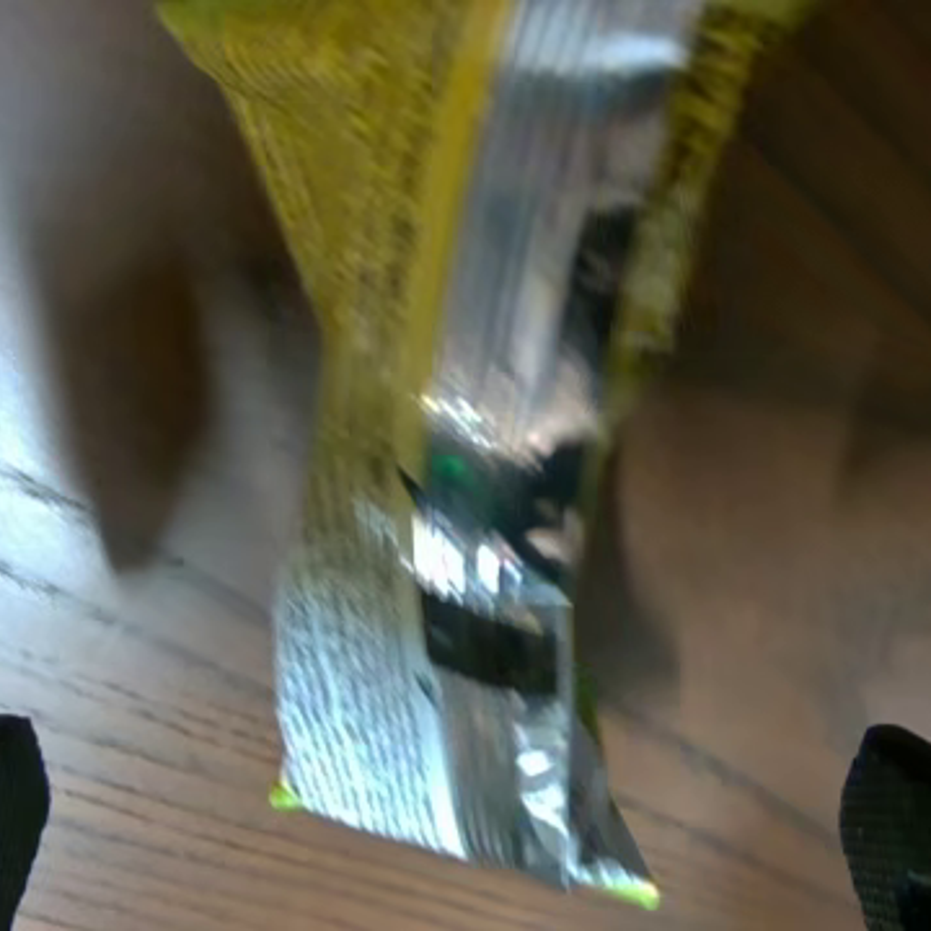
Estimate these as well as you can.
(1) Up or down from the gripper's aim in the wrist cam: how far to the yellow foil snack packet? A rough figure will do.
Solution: up by 3 inches
